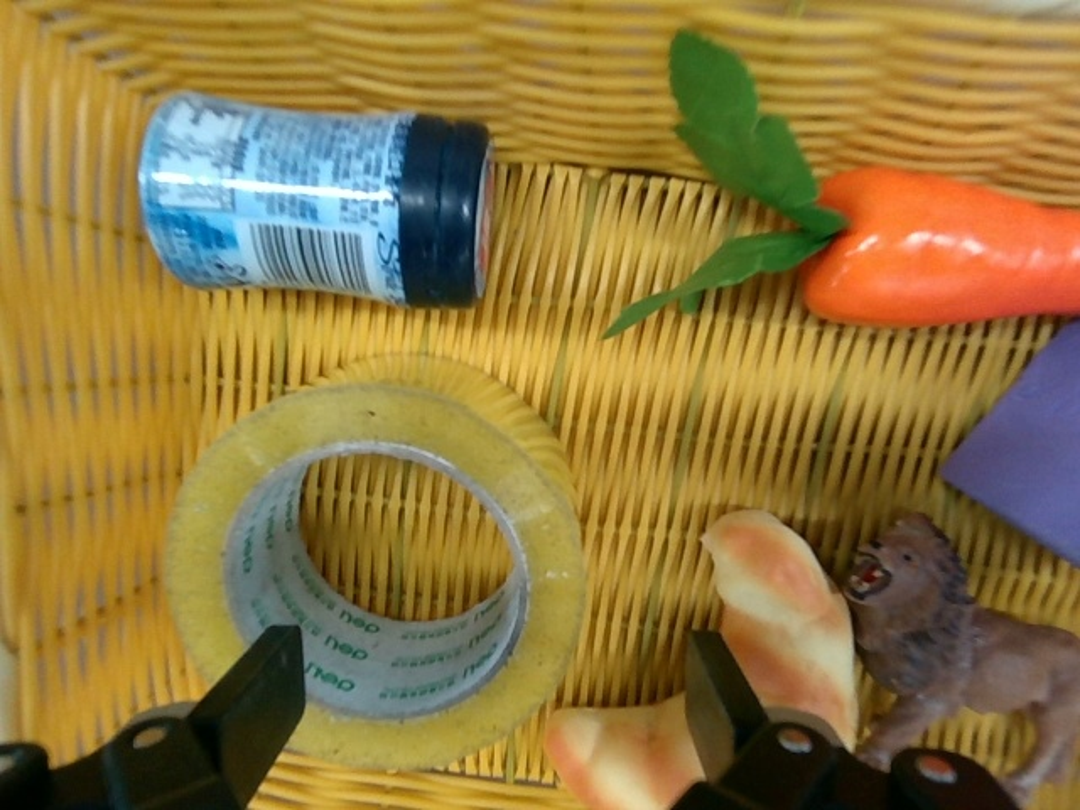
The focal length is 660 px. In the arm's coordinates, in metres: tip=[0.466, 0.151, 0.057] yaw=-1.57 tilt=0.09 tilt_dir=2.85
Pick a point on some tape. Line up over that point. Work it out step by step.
Tape: pixel (402, 692)
Where the gripper would land: (505, 617)
Offset right in the picture ≈ -0.031 m
Offset up in the picture ≈ -0.029 m
Picture right, in the arm's axes = (cos(yaw), sin(yaw)) = (cos(-1.57), sin(-1.57)) = (0.001, -1.000)
Picture up, in the arm's axes = (-sin(yaw), cos(yaw)) = (1.000, 0.001)
Move = offset right · picture right + offset up · picture up = -0.031 · (0.001, -1.000) + (-0.029) · (1.000, 0.001) = (-0.029, 0.031) m
Goal = tip + move = (0.466, 0.151) + (-0.029, 0.031) = (0.437, 0.182) m
Distance to move = √((-0.029)² + 0.031²) = 0.042 m
Already lined up (within 0.02 m)? 0.042 ≥ 0.02, so no
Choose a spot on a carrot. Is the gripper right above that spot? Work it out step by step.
Carrot: pixel (935, 248)
Where the gripper would land: (505, 617)
Offset right in the picture ≈ 0.113 m
Offset up in the picture ≈ 0.096 m
Picture right, in the arm's axes = (cos(yaw), sin(yaw)) = (cos(-1.57), sin(-1.57)) = (0.001, -1.000)
Picture up, in the arm's axes = (-sin(yaw), cos(yaw)) = (1.000, 0.001)
Move = offset right · picture right + offset up · picture up = 0.113 · (0.001, -1.000) + 0.096 · (1.000, 0.001) = (0.096, -0.113) m
Goal = tip + move = (0.466, 0.151) + (0.096, -0.113) = (0.562, 0.038) m
Distance to move = √(0.096² + (-0.113)²) = 0.148 m
Lined up (within 0.02 m)? 0.148 ≥ 0.02, so no
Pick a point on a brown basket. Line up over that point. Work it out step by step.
Brown basket: pixel (748, 404)
Where the gripper would land: (505, 617)
Offset right in the picture ≈ 0.076 m
Offset up in the picture ≈ 0.050 m
Picture right, in the arm's axes = (cos(yaw), sin(yaw)) = (cos(-1.57), sin(-1.57)) = (0.001, -1.000)
Picture up, in the arm's axes = (-sin(yaw), cos(yaw)) = (1.000, 0.001)
Move = offset right · picture right + offset up · picture up = 0.076 · (0.001, -1.000) + 0.050 · (1.000, 0.001) = (0.050, -0.076) m
Goal = tip + move = (0.466, 0.151) + (0.050, -0.076) = (0.516, 0.075) m
Distance to move = √(0.050² + (-0.076)²) = 0.091 m
Already lined up (within 0.02 m)? 0.091 ≥ 0.02, so no
